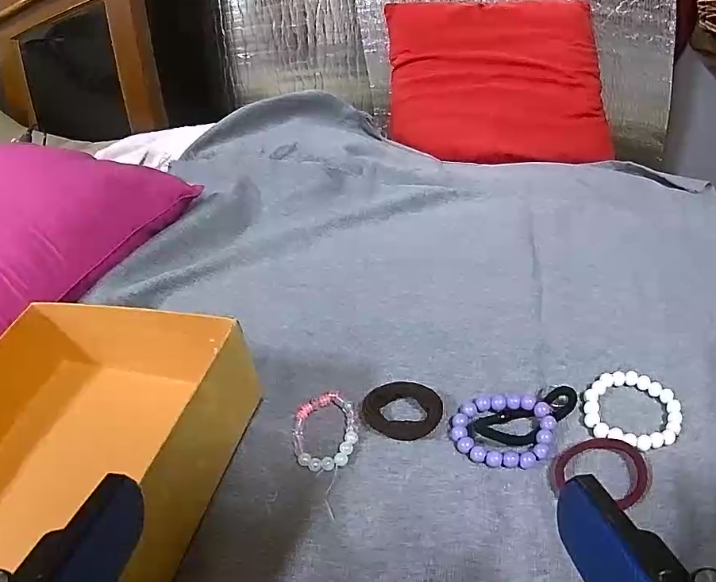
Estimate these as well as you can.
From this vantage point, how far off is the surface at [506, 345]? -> ~0.32 meters.
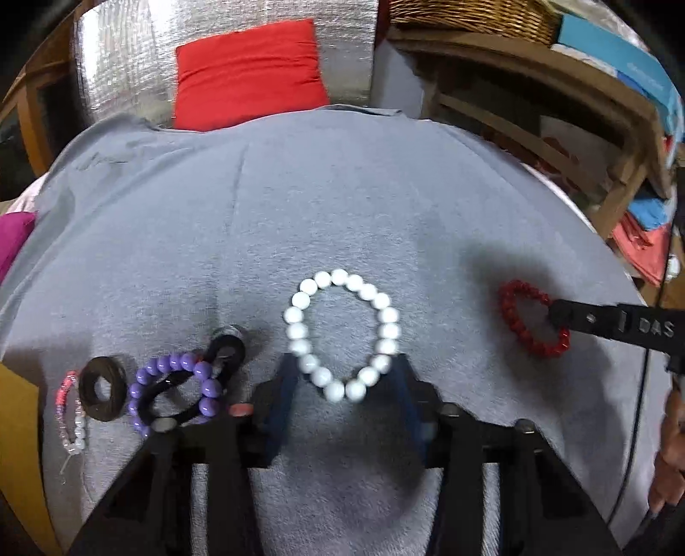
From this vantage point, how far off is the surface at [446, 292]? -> ~0.15 meters.
